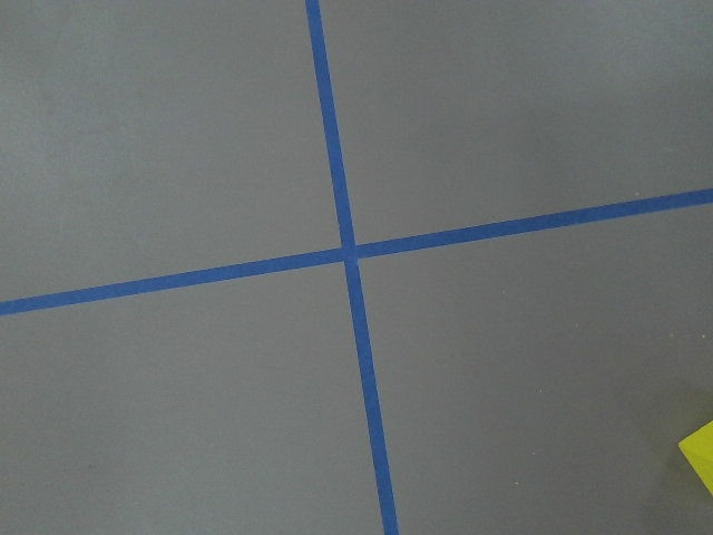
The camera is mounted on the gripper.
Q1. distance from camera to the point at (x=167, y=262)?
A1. It's 37.9 cm away.

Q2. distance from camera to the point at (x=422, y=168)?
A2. It's 37.0 cm away.

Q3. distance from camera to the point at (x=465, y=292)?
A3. It's 36.1 cm away.

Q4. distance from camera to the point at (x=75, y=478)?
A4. It's 37.3 cm away.

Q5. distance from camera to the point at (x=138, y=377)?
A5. It's 37.4 cm away.

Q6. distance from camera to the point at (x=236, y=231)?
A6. It's 37.7 cm away.

